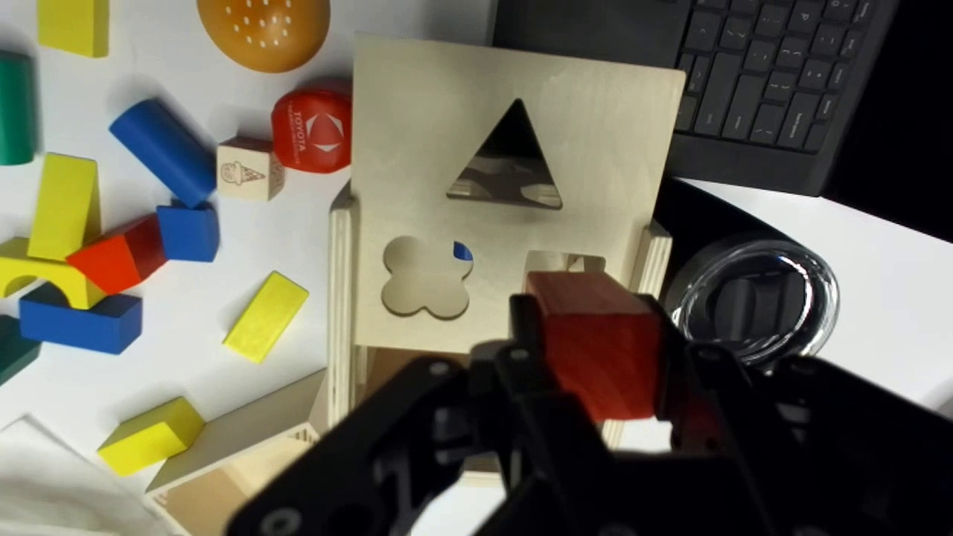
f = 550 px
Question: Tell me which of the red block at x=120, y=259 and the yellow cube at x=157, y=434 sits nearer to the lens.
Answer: The red block.

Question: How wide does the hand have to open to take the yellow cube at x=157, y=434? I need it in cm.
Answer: Roughly 3.7 centimetres.

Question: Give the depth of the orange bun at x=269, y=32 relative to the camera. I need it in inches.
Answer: Roughly 11.6 inches.

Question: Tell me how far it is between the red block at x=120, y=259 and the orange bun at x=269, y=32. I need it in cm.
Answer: Roughly 15.9 centimetres.

